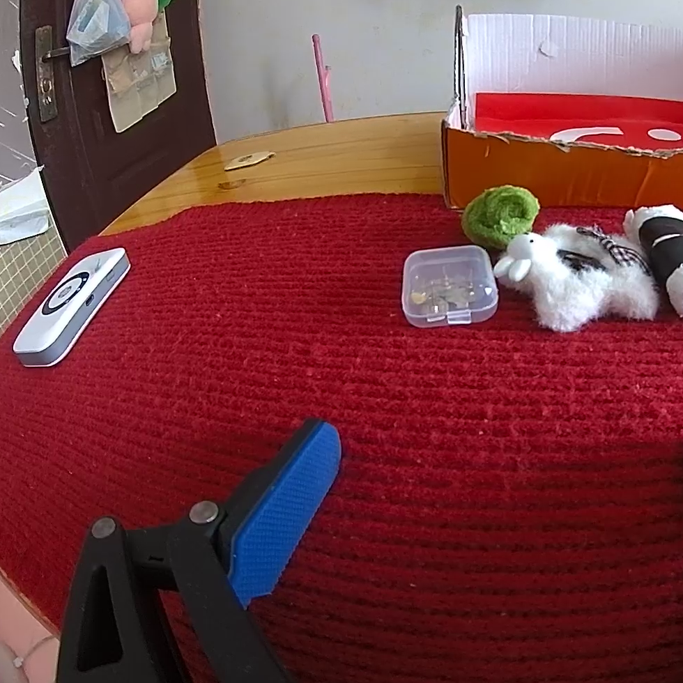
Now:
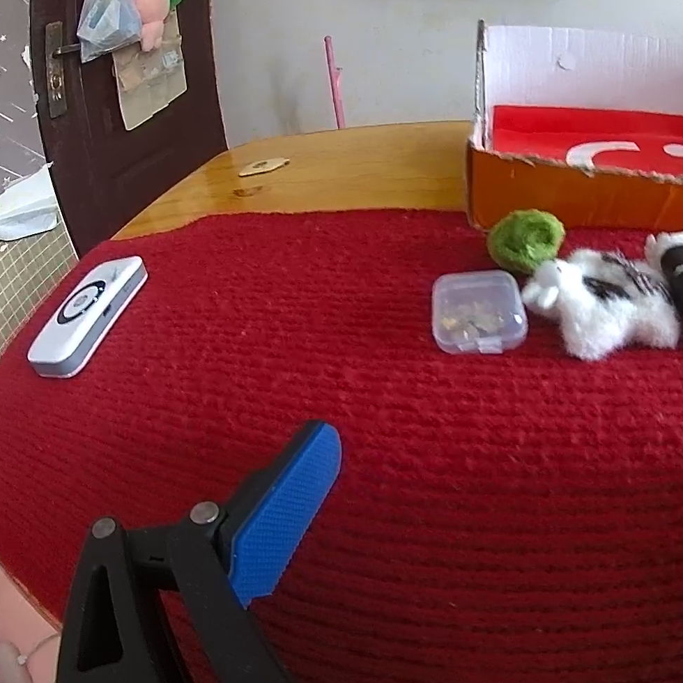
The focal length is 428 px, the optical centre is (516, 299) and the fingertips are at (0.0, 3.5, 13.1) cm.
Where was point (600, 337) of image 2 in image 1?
[573, 308]
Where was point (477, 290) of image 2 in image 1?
[448, 265]
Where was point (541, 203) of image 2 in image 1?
[517, 180]
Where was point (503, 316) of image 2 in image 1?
[473, 289]
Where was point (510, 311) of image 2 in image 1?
[481, 284]
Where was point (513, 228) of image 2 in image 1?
[487, 204]
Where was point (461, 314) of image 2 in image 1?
[432, 289]
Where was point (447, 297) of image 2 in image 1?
[418, 272]
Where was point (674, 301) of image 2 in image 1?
[652, 273]
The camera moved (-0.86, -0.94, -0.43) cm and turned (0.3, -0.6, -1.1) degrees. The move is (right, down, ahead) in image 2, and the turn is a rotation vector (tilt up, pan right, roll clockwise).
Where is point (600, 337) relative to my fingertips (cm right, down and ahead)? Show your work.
In image 1: (573, 308)
Lens distortion: small
Without the rotation = (573, 308) rotated by (-0.3, 0.6, 1.1) degrees = (577, 311)
Shift in y = 311 - 337 = -26 px
Pixels from centre = 311 - 299 = 12 px
Depth = (focal length * move down - pixels from centre * move ahead) / shift = (428 * (-0.94) - 12 * (-0.43)) / (-26) = (-402.32 - (-5.16)) / (-26) = -397.16 / (-26) = 15.3 cm
Right of the camera = (x - centre x) * depth / focal length = (600 - 516) * 15.3 / 428 = 3.0 cm
Down from the camera = (y - centre y) * depth / focal length = (337 - 299) * 15.3 / 428 = 1.4 cm
From the fingertips = (right, down, depth) - fingertips = (3.0, 1.4, 15.3) - (0.0, 3.5, 13.1) = (3.0, -2.1, 2.2) cm
Between the fingers? no
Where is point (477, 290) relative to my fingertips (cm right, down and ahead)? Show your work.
In image 1: (448, 265)
Lens distortion: small
Without the rotation = (448, 265) rotated by (-0.3, 0.6, 1.1) degrees = (453, 266)
Shift in x = 453 - 477 = -24 px
Pixels from centre = 453 - 516 = -63 px
Depth = (focal length * move right - pixels from centre * move ahead) / shift = (428 * (-0.86) - (-63) * (-0.43)) / (-24) = (-368.08 - 27.09) / (-24) = -395.17 / (-24) = 16.5 cm
Right of the camera = (x - centre x) * depth / focal length = (477 - 516) * 16.5 / 428 = -1.5 cm
Down from the camera = (y - centre y) * depth / focal length = (290 - 299) * 16.5 / 428 = -0.3 cm
From the fingertips = (right, down, depth) - fingertips = (-1.5, -0.3, 16.5) - (0.0, 3.5, 13.1) = (-1.5, -3.8, 3.4) cm
Between the fingers? no
